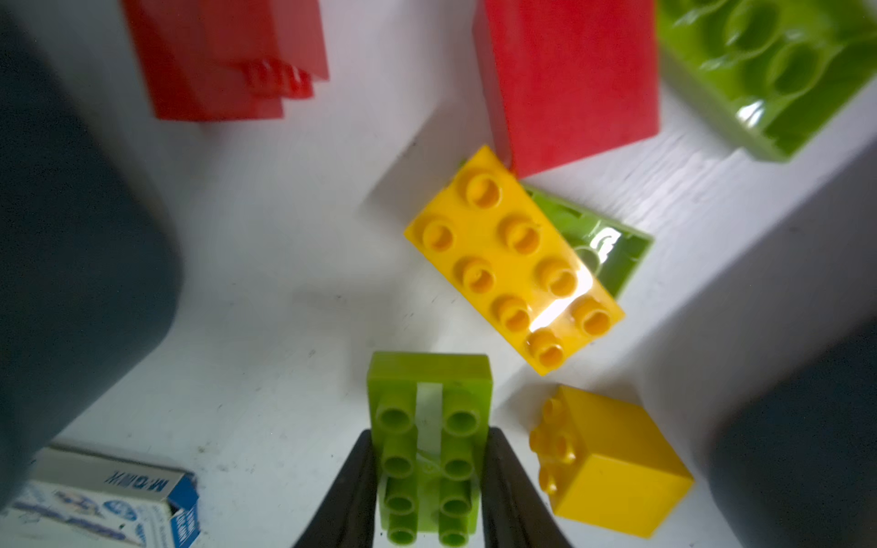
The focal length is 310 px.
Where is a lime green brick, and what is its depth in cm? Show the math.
Pixel: (427, 436)
Edges: (374, 448), (484, 450)
Apparent span = sqrt((484 - 374)**2 + (450 - 448)**2) = 110 px
Actual span ~ 2.9 cm
Depth = focal length * actual span / apparent span = 310 * 2.9 / 110 = 8.2 cm
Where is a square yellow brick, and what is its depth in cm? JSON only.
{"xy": [616, 478], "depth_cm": 10.6}
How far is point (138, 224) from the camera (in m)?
0.107
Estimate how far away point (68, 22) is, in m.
0.095
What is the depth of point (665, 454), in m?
0.111
